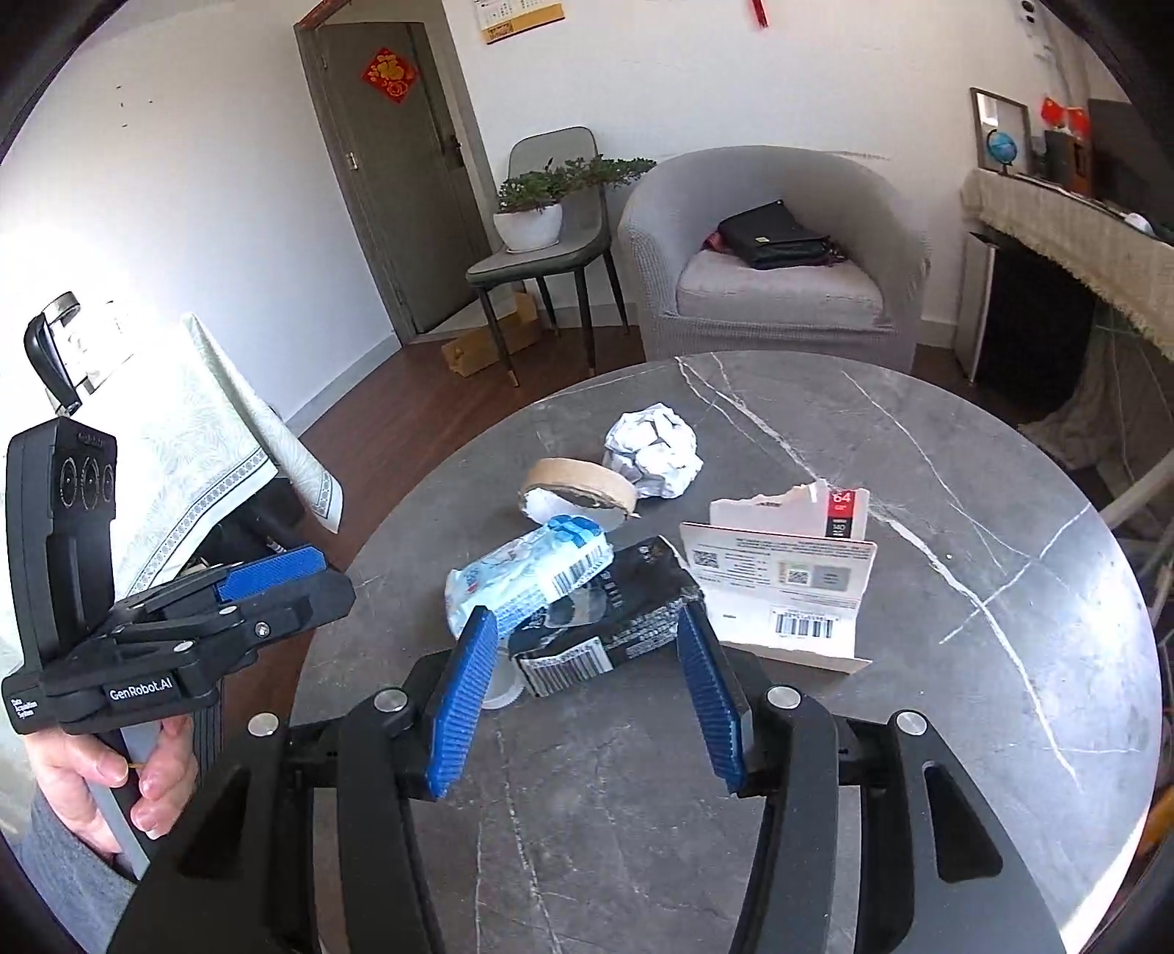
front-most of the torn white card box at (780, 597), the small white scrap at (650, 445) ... The torn white card box
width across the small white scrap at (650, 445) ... 1.9 inches
